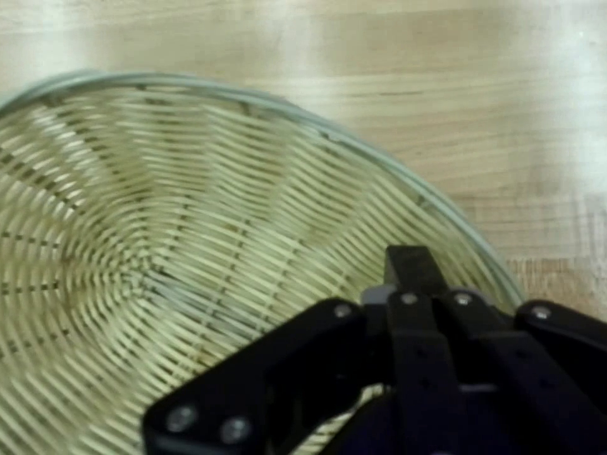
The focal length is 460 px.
(1) Which of pixel column 557, row 176 and pixel column 263, row 364 is at the front, depth-wise?
Solution: Pixel column 263, row 364
(2) I'd like the distance from the camera to pixel column 348, row 110.
Solution: 20.2 cm
(3) Tell me how far into the scene pixel column 514, row 327 sits, measured from the camera.
Solution: 11.6 cm
(4) Please compute the straight-line distance between pixel column 348, row 110 and pixel column 557, row 176.
Solution: 9.3 cm
(5) Find the distance between pixel column 134, row 199 and the camera.
Solution: 21.8 cm
(6) Based on this photo, what's the distance between pixel column 514, row 327 and pixel column 416, row 425?
Solution: 5.6 cm
(7) How far from the camera would you say pixel column 416, row 425 is?
Solution: 7.3 cm
